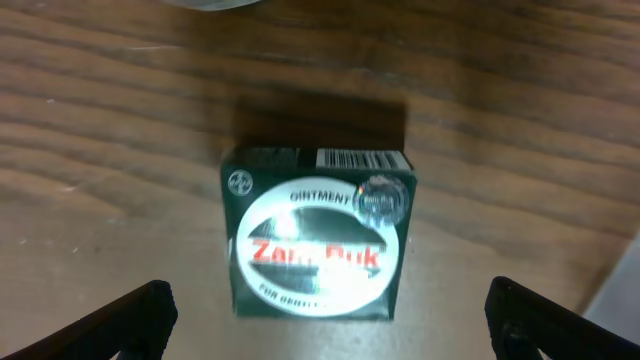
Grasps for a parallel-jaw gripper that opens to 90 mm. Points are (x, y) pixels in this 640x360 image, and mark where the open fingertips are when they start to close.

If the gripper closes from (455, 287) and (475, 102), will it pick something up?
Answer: No

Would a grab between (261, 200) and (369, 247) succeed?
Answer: No

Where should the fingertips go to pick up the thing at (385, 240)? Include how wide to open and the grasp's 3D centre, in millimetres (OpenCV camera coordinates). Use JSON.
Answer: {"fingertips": [[215, 218], [422, 230]], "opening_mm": 83, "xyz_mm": [-2, 17, 130]}

